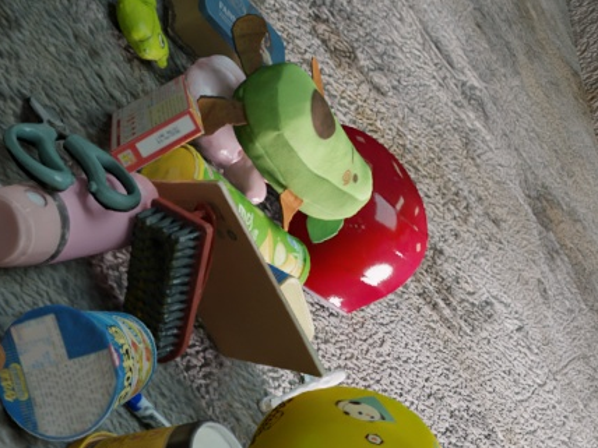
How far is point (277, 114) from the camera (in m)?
1.26
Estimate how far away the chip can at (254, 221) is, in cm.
124.5
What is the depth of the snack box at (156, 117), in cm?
111.4
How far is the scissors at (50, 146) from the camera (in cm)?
102.2
